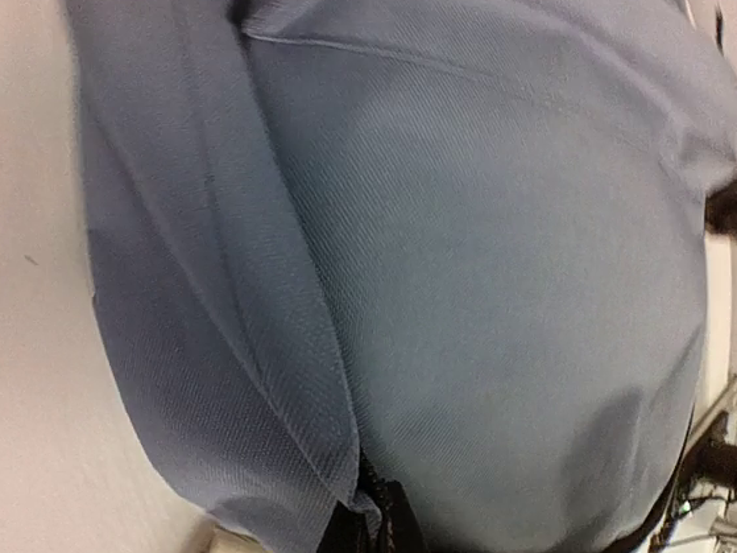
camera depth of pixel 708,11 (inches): 19
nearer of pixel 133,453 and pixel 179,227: pixel 179,227
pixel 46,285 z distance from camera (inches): 6
